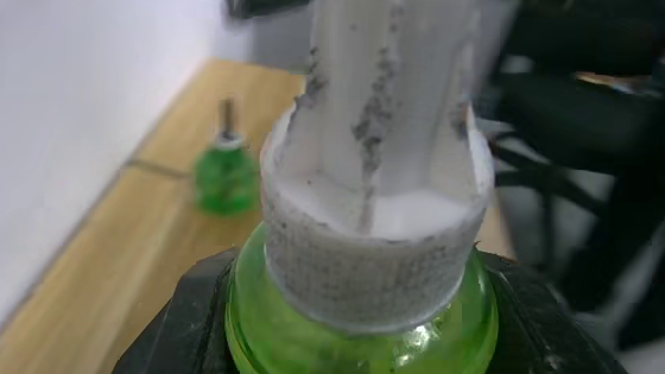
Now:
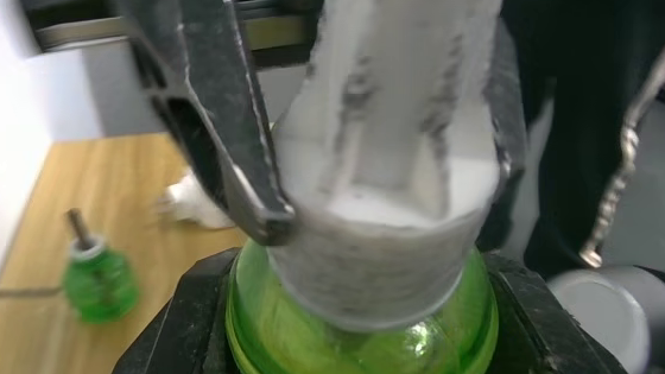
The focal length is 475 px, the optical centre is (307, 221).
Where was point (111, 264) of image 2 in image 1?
[240, 163]
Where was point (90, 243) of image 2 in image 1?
[232, 137]
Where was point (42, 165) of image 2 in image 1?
[198, 70]
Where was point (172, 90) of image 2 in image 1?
moved
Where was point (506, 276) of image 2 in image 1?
on the gripper
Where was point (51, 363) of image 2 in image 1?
[163, 234]
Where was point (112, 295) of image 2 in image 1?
[234, 190]
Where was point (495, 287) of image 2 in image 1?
on the gripper
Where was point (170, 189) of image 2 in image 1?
hidden
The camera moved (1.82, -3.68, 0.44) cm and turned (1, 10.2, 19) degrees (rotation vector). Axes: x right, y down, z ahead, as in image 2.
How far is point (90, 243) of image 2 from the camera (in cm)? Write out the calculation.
In image 1: (232, 137)
Lens distortion: small
With the camera's turn undone = (232, 137) rotated by (-1, -10.2, -19) degrees = (120, 186)
Shift in y = 186 - 243 = -57 px
Pixels from centre = 186 - 221 = -35 px
Depth = (focal length × move down - pixels from centre × move ahead) / shift = (475 × (-3.68) - (-35) × 0.44) / (-57) = (-1748 - (-15.4)) / (-57) = -1732.6 / (-57) = 30.4 cm
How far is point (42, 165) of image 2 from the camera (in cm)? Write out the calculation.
In image 1: (198, 70)
Lens distortion: small
With the camera's turn undone = (198, 70) rotated by (-1, -10.2, -19) degrees = (60, 130)
Shift in y = 130 - 165 = -35 px
Pixels from centre = 130 - 221 = -91 px
Depth = (focal length × move down - pixels from centre × move ahead) / shift = (475 × (-3.68) - (-91) × 0.44) / (-35) = (-1748 - (-40.04)) / (-35) = -1707.96 / (-35) = 48.8 cm
